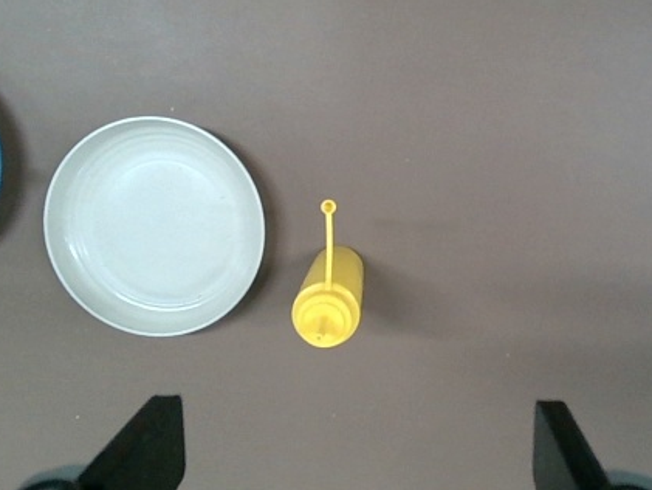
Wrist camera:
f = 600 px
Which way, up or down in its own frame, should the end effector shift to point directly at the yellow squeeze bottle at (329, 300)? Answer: down
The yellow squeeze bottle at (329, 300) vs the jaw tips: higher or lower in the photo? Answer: higher
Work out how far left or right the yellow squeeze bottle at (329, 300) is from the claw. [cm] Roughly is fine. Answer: left 4
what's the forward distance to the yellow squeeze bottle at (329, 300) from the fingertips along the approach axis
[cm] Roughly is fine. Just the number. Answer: 25
